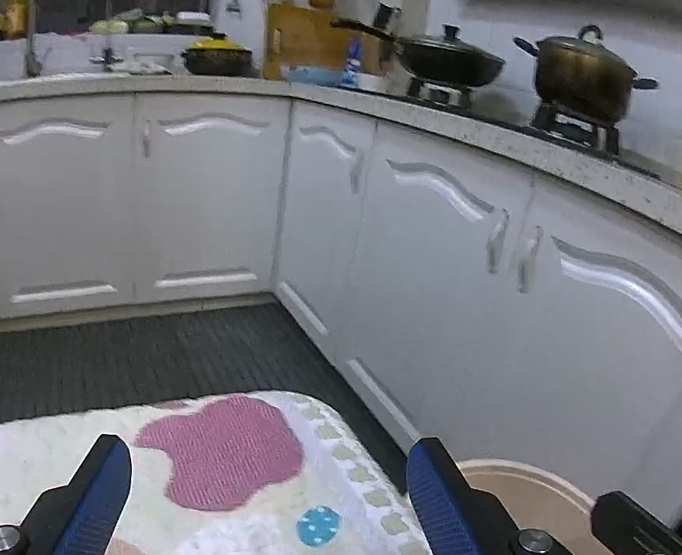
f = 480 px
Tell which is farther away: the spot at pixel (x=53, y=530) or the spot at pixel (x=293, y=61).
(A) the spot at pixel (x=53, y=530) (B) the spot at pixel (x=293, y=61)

(B)

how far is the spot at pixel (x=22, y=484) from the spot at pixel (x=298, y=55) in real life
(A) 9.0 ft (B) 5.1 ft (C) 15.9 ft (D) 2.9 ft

(B)

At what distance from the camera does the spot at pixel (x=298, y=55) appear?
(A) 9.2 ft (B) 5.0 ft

(B)

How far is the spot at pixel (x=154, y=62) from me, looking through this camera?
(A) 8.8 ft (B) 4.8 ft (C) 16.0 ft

(B)

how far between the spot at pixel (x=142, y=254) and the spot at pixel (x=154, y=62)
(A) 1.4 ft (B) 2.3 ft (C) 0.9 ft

(B)

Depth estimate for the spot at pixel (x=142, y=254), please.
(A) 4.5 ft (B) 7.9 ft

(A)

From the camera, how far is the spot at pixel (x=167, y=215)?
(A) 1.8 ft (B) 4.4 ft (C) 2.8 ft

(B)

